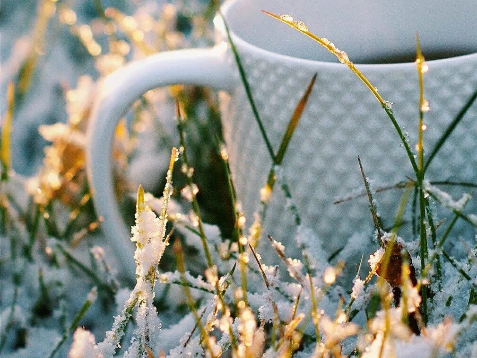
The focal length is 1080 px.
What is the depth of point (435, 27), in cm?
32.1
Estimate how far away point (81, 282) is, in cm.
28.8
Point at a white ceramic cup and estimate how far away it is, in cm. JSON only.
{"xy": [341, 99], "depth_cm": 25.0}
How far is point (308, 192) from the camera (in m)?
0.26
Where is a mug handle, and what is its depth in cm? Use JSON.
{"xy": [118, 108], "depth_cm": 26.5}
